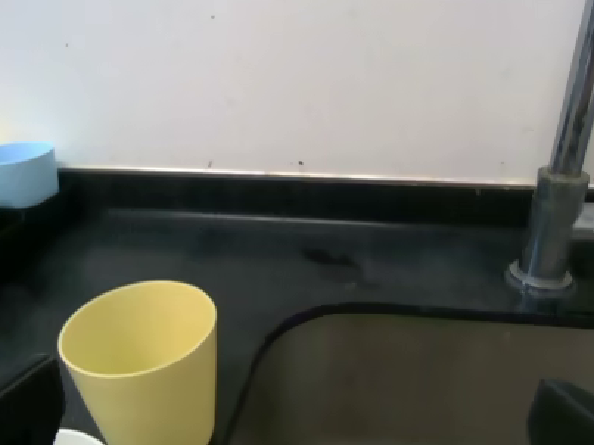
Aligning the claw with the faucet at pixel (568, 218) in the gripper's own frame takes 20.3 centimeters right and 9.7 centimeters down.
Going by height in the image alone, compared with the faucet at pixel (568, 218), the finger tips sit lower.
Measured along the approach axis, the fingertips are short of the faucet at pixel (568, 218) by 25.5 centimeters.
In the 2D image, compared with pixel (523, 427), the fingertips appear higher.
